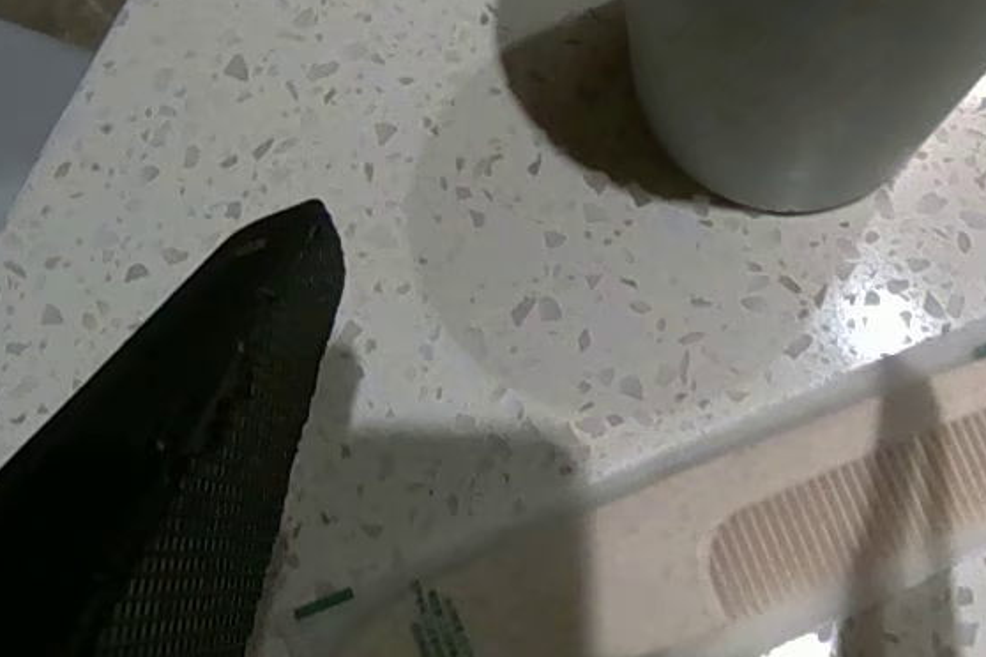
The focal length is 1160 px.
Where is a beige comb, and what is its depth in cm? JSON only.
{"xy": [813, 521], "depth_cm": 20.2}
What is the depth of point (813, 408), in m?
0.210
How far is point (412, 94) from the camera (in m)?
0.226
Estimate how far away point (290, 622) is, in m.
0.195
